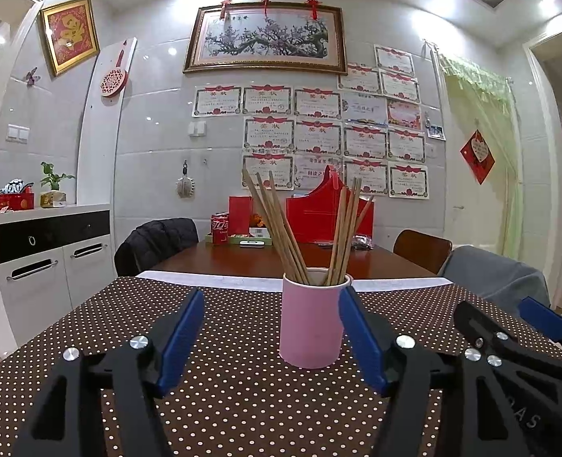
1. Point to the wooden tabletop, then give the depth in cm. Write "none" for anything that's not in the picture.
(370, 259), 78cm
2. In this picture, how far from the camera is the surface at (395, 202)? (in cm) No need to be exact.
120cm.
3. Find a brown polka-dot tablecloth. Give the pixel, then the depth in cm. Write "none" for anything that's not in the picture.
(227, 403), 19cm
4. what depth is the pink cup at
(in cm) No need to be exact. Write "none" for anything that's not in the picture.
24cm.
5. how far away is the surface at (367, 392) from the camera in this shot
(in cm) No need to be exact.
20cm.
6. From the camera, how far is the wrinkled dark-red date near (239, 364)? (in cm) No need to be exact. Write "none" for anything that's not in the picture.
none
